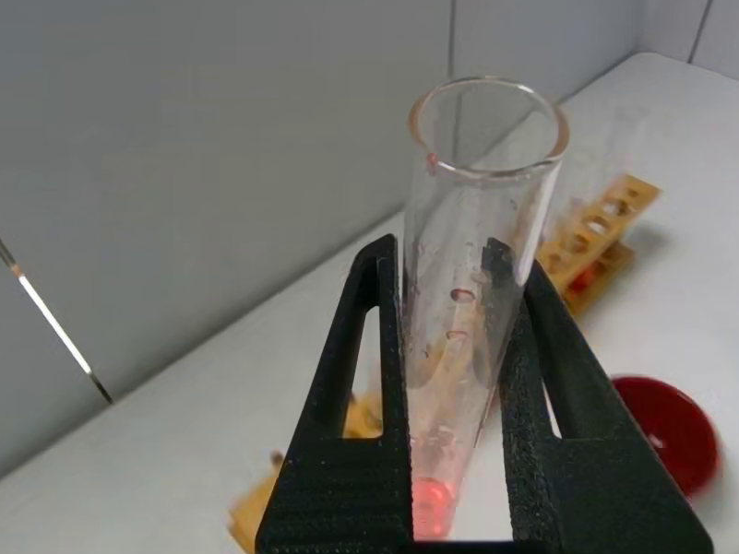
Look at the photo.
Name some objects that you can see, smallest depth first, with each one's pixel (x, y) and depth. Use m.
- red bowl: [684, 438]; 0.364 m
- wooden test tube rack: [586, 252]; 0.455 m

